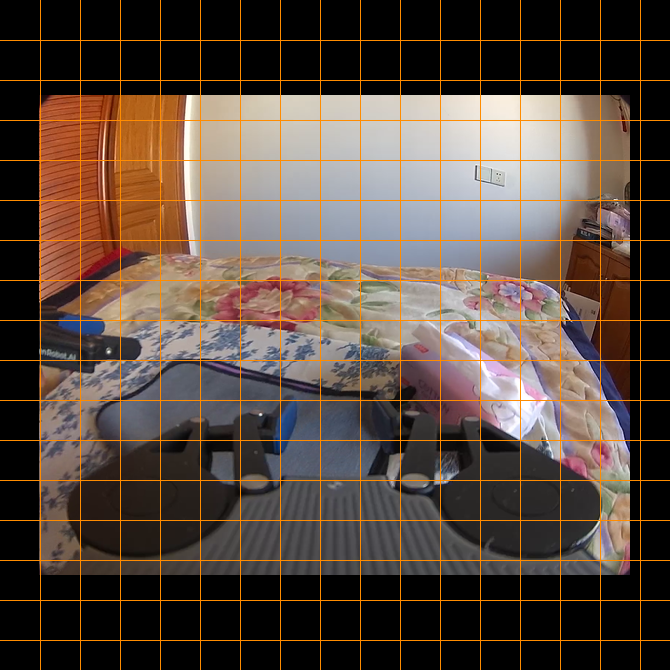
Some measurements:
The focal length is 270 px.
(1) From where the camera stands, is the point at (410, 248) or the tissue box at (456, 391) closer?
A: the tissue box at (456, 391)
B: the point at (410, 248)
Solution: A
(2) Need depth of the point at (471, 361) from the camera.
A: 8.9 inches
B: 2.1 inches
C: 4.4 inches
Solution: A
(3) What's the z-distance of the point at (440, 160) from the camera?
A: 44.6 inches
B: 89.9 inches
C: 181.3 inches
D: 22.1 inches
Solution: A
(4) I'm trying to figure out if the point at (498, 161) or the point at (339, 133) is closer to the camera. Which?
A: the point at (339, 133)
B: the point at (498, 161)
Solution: B
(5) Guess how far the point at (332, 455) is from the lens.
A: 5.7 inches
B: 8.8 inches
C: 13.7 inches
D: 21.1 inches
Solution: B
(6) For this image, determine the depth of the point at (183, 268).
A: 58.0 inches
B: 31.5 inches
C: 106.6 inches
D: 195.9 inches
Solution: B
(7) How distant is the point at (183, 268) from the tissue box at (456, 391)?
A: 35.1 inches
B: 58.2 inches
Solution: A
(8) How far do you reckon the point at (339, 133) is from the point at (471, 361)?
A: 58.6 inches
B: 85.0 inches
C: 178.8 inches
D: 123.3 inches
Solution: A
